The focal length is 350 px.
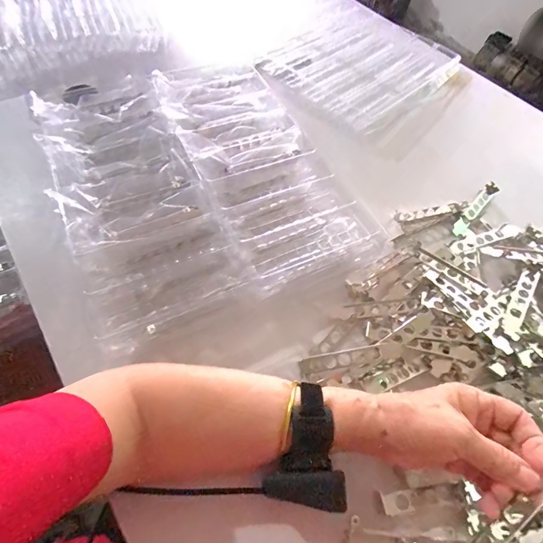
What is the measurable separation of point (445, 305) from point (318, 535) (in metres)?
0.279

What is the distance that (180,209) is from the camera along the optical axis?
0.432 metres

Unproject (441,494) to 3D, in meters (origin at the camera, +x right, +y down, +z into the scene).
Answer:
(0.164, 0.215, 0.337)

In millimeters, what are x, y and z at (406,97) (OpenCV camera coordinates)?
(265, -342, 686)

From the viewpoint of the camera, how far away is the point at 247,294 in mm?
403

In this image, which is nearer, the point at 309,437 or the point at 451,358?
the point at 309,437

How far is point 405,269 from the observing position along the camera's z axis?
0.463 m

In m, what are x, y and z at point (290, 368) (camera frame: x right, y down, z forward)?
(0.022, 0.111, 0.399)

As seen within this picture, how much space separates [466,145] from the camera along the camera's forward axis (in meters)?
0.639

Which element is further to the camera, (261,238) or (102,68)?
(102,68)

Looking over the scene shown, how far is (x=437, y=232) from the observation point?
0.510 meters

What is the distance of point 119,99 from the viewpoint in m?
0.546

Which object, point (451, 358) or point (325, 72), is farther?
point (325, 72)

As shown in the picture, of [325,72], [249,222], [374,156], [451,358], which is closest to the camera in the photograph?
[451,358]

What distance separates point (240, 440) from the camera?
1.007 feet

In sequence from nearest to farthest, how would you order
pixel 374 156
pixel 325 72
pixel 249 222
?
1. pixel 249 222
2. pixel 374 156
3. pixel 325 72

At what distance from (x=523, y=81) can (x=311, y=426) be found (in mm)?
2792

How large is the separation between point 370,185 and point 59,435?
51.3 cm

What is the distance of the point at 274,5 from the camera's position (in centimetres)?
117.2

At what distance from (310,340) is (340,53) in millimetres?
649

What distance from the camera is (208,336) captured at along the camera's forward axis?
0.403m

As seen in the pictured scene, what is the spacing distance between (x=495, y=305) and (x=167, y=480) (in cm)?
40.8

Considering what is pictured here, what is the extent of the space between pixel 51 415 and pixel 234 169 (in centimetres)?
34.4
